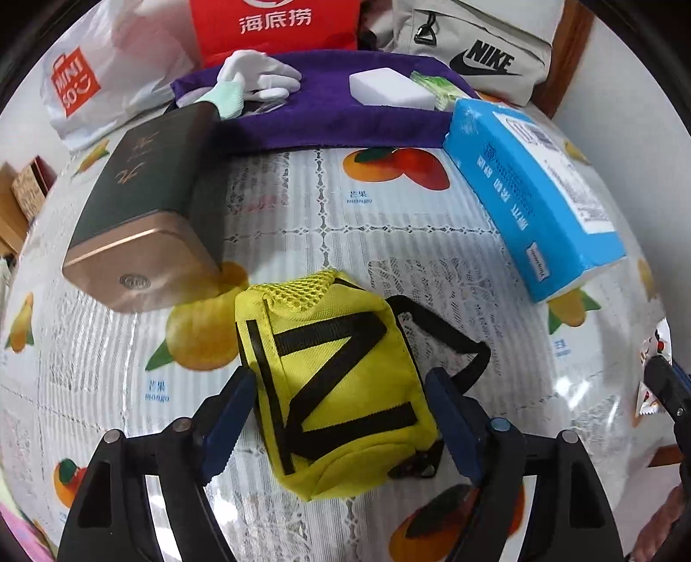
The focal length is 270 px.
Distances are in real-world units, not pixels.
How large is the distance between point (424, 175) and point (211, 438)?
0.677ft

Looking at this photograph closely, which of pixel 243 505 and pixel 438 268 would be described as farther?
pixel 438 268

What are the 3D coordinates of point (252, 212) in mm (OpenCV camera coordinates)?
(-60, -45, 162)

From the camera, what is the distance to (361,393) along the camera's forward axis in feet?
0.35

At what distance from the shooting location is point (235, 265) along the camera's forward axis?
14.4 centimetres

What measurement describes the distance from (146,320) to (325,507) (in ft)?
0.46

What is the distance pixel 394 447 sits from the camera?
0.09 metres

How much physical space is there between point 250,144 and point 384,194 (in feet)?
0.35

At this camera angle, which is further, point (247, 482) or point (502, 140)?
point (502, 140)

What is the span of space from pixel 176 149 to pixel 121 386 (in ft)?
0.44

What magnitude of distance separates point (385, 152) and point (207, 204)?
14.3 cm

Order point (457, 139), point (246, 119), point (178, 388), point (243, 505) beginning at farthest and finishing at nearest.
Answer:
point (457, 139)
point (246, 119)
point (178, 388)
point (243, 505)

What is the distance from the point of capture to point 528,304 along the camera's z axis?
14.4cm

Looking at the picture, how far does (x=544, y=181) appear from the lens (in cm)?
11.9

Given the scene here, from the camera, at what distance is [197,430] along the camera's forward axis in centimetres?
6.2

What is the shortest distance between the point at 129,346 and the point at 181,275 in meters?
0.06

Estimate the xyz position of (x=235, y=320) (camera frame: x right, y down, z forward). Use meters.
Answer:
(-0.052, 0.018, 0.119)

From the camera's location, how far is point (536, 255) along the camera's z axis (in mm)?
134

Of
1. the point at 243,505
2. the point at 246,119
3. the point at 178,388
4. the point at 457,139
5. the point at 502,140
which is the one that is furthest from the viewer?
the point at 457,139

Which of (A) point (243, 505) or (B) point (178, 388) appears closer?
(A) point (243, 505)

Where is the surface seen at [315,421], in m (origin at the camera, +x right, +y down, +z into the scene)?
(-0.013, 0.060, 0.102)

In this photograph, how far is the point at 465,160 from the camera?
0.595 feet

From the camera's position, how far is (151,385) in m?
0.11
